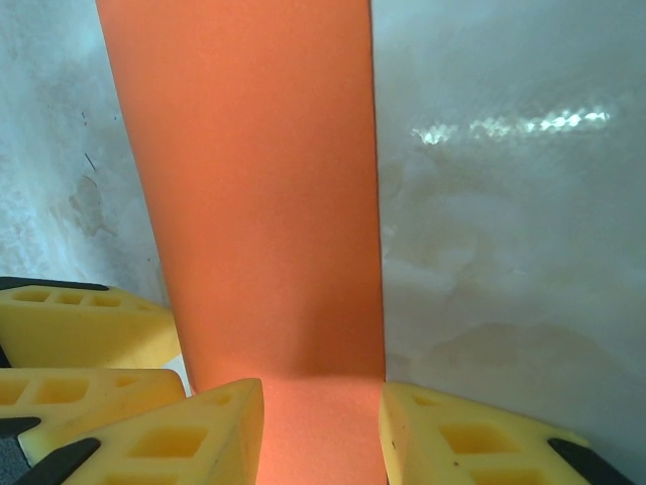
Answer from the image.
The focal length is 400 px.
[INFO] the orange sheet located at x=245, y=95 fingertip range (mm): 70
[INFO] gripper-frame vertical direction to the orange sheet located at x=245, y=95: up
